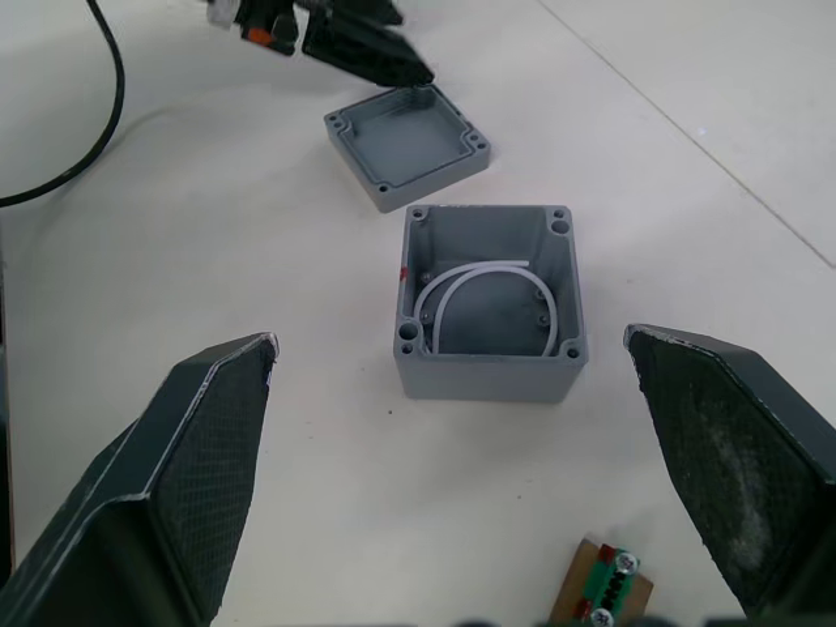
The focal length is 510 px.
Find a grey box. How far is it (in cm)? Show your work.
Position in the image: (408, 144)
Edge pixels: (350, 167), (463, 116)
Span in pixels = √((463 - 350)² + (167 - 116)²) = 124 px
Actual span ≈ 7.1 cm
Distance from the camera = focal length · actual span / span in pixels = 510 · 7.1 / 124 = 29.2 cm
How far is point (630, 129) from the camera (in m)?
0.288
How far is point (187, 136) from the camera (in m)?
0.316
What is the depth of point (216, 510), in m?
0.071
